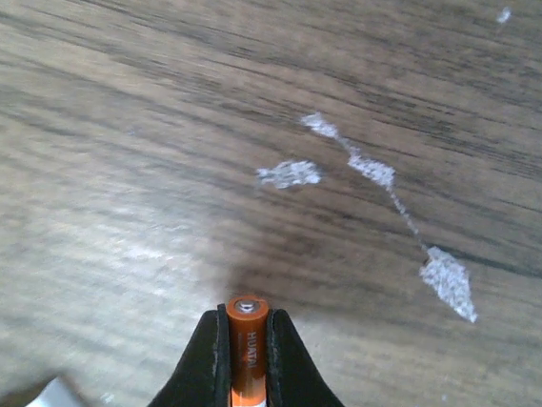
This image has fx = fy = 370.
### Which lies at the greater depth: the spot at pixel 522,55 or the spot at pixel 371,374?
the spot at pixel 371,374

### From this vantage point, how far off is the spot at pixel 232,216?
0.097 meters

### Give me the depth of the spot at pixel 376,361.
0.106 meters

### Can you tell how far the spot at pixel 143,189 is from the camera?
0.097 meters

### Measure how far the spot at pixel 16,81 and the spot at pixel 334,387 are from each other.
0.121 meters

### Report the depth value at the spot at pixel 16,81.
0.091 meters

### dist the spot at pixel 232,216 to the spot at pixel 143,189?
0.025 meters

